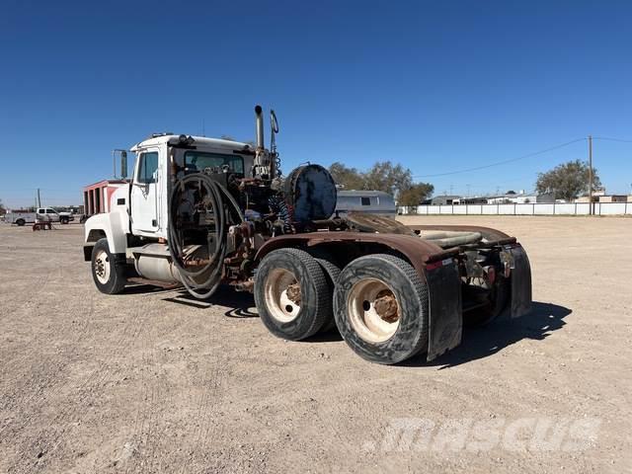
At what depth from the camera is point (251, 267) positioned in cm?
659

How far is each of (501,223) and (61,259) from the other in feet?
105

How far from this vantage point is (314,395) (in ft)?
13.4

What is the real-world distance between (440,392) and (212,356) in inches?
94.6

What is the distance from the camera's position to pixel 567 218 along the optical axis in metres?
43.6

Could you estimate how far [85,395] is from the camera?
4.14 meters

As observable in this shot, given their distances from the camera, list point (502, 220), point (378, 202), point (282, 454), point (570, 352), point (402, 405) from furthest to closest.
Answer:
point (502, 220) → point (378, 202) → point (570, 352) → point (402, 405) → point (282, 454)

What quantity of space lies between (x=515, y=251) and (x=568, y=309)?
2.04 m

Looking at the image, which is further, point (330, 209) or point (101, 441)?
point (330, 209)

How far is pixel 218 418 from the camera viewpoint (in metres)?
3.69

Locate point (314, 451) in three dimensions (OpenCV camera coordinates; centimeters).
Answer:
(-1, 140, 318)

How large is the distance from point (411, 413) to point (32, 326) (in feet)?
17.6

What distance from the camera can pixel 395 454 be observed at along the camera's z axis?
312cm

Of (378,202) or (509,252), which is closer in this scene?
(509,252)

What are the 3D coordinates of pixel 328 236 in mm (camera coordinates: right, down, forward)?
(137, -5, 5387)

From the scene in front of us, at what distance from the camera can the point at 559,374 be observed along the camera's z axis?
4.46m

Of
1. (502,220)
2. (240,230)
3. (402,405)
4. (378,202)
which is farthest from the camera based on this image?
(502,220)

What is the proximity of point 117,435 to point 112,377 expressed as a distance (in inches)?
50.1

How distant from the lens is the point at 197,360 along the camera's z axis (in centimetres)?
504

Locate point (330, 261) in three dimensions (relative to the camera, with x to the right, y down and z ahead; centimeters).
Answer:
(16, 27, 552)

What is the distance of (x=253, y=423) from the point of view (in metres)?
3.60

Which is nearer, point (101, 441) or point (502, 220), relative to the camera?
point (101, 441)

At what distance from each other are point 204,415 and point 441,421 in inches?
70.1
